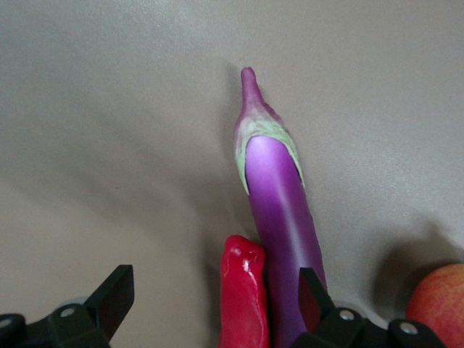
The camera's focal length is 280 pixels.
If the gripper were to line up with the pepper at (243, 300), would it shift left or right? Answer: right
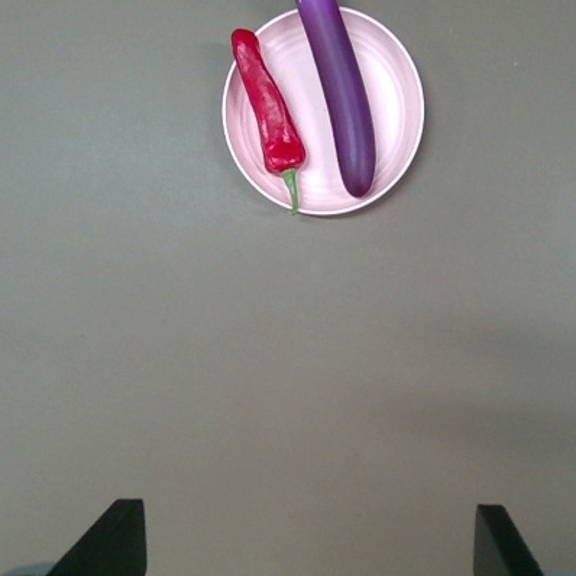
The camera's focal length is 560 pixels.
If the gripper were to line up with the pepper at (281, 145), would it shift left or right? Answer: left
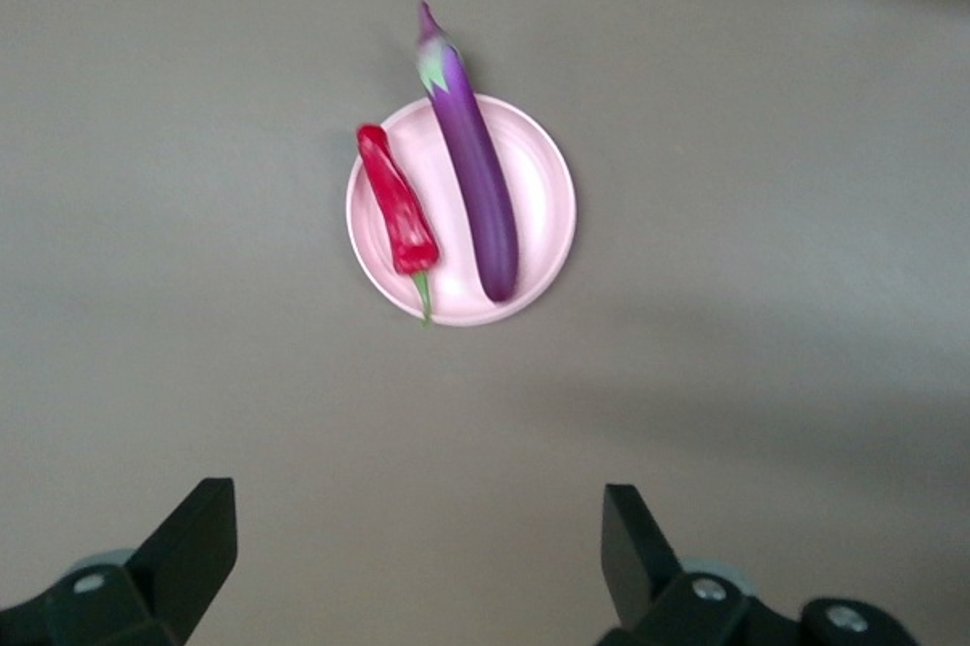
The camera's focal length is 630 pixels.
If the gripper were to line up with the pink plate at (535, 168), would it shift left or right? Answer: right
